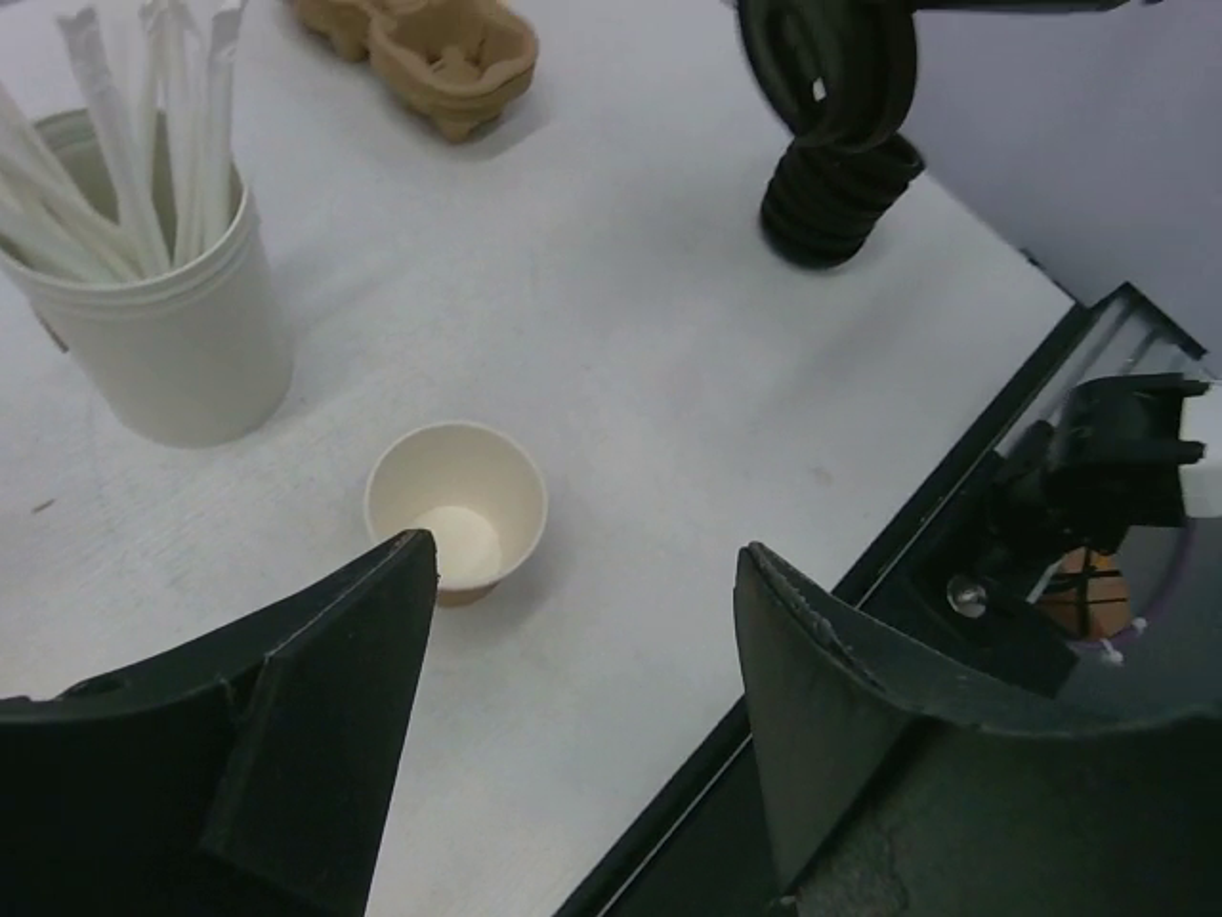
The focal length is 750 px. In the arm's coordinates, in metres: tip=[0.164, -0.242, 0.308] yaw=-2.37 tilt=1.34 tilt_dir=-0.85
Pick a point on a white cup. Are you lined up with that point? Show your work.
White cup: at (461, 482)
Spot straight below the gripper: (472, 726)
Gap right in the image ≈ -0.021 m
Gap up in the image ≈ 0.129 m
Image right, in the arm's axes = (cos(yaw), sin(yaw)) = (cos(-2.37), sin(-2.37)) = (-0.717, -0.697)
Image up, in the arm's axes = (-sin(yaw), cos(yaw)) = (0.697, -0.717)
Move = gap right × image right + gap up × image up = -0.021 × (-0.717, -0.697) + 0.129 × (0.697, -0.717) = (0.105, -0.078) m
Target = tip + move = (0.164, -0.242) + (0.105, -0.078) = (0.269, -0.320) m
Distance to move = √(0.105² + (-0.078)²) = 0.131 m
Lined up (within 0.02 m)? 0.131 ≥ 0.02, so no
